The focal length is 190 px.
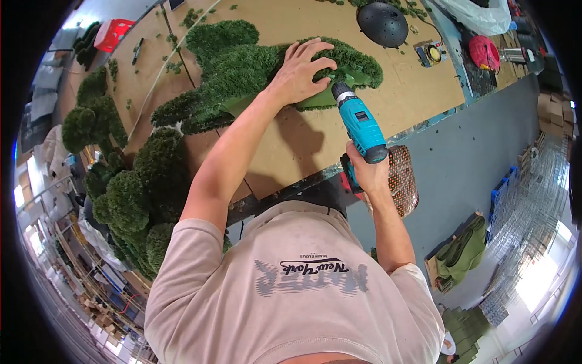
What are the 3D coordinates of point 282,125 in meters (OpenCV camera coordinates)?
(-0.058, -0.193, 0.610)

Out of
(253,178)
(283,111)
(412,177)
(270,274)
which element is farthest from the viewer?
(412,177)

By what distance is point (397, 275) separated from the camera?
320 mm

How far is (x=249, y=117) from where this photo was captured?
0.318 meters

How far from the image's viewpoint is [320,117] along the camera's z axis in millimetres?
606

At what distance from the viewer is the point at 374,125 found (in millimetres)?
273

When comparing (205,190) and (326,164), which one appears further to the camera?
(326,164)

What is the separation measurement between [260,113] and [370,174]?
0.231 m

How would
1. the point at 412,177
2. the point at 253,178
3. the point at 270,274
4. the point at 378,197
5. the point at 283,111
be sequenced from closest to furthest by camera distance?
the point at 270,274
the point at 378,197
the point at 283,111
the point at 253,178
the point at 412,177

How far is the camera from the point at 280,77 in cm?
33.2

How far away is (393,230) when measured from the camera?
0.341 m

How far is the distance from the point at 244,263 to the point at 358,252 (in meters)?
0.207

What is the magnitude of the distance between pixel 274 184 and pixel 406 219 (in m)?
1.800

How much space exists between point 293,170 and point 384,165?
1.316ft

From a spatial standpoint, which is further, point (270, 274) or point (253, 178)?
point (253, 178)

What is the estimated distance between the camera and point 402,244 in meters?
0.333

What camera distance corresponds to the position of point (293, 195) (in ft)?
2.270

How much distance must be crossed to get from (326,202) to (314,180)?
0.319ft

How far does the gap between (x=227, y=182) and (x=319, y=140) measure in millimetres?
413

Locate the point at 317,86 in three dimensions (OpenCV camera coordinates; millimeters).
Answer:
(36, -193, 338)

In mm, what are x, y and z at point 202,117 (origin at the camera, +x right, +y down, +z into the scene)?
(-302, -202, 495)

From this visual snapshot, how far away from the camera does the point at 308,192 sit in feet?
2.259
